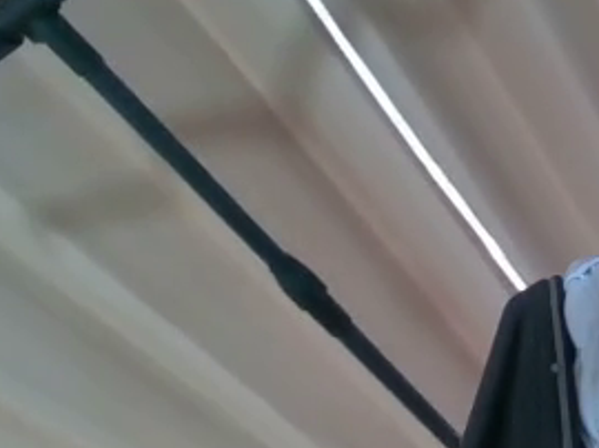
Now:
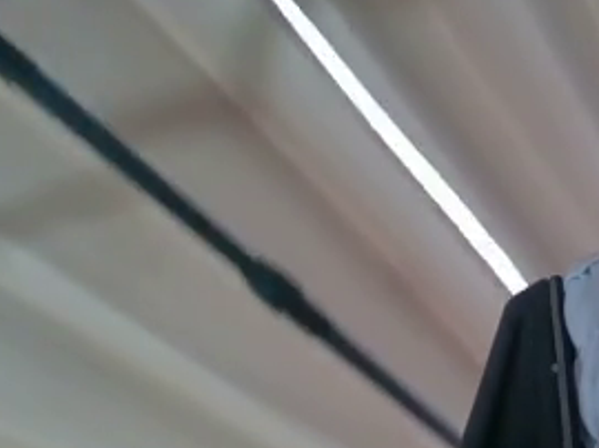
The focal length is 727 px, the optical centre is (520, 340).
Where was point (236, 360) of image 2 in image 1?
[262, 366]
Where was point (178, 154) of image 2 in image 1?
[223, 161]
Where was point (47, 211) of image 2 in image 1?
[99, 208]
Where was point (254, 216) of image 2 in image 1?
[289, 225]
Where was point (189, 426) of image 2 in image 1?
[212, 430]
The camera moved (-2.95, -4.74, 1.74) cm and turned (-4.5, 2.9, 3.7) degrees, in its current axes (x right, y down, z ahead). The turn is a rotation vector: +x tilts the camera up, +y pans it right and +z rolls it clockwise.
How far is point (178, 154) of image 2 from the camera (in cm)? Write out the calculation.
Match in image 1: (223, 161)
Lens distortion: small
Corrected for the turn = (223, 161) rotated by (4.5, -2.9, -3.7) degrees = (158, 116)
Parallax in y = 116 - 154 = -38 px
Pixels from centre = 116 - 340 = -224 px
Depth = (focal length * move down - pixels from centre * move ahead) / parallax = (727 * (-4.74) - (-224) * 1.74) / (-38) = (-3445.98 - (-389.76)) / (-38) = -3056.22 / (-38) = 80.4 cm
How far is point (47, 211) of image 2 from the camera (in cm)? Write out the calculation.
Match in image 1: (99, 208)
Lens distortion: small
Corrected for the turn = (99, 208) rotated by (4.5, -2.9, -3.7) degrees = (31, 173)
Parallax in y = 173 - 211 = -38 px
Pixels from centre = 173 - 340 = -167 px
Depth = (focal length * move down - pixels from centre * move ahead) / parallax = (727 * (-4.74) - (-167) * 1.74) / (-38) = (-3445.98 - (-290.58)) / (-38) = -3155.4 / (-38) = 83.0 cm
